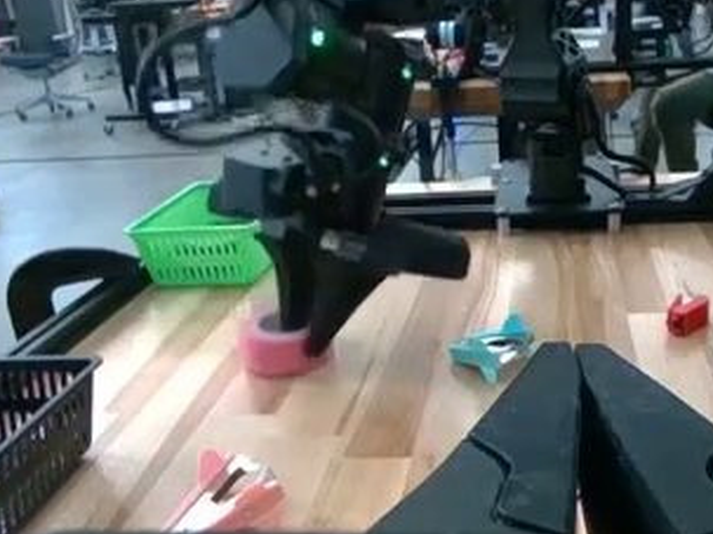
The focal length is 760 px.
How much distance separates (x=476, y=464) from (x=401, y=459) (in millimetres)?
362

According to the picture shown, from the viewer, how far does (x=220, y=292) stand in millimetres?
690

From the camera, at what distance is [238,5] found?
46.1 cm

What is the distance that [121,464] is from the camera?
1.503 ft

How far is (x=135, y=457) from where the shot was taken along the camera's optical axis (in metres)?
0.46

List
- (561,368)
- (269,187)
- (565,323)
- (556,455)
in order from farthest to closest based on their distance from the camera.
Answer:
(565,323)
(269,187)
(561,368)
(556,455)

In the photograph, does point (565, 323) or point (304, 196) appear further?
point (565, 323)

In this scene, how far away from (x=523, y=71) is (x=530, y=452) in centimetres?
65.9

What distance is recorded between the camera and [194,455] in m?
0.46

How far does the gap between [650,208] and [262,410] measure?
445 millimetres

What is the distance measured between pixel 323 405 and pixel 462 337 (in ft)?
0.40

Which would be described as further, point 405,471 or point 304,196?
point 304,196

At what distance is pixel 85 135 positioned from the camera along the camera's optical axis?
15.575 feet

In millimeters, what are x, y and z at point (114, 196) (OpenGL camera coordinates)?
(-1124, 338, -3909)

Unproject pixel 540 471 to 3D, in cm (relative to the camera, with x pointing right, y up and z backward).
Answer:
(1.7, -1.9, -6.8)

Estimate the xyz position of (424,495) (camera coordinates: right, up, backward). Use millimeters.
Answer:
(6, -20, -66)

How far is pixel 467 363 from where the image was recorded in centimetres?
51.1

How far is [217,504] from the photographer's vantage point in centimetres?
40.5

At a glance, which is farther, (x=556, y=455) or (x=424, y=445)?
(x=424, y=445)

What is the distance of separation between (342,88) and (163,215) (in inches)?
13.11

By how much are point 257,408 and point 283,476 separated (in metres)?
0.08

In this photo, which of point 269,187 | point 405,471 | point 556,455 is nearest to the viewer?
point 556,455

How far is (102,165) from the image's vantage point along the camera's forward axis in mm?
4334
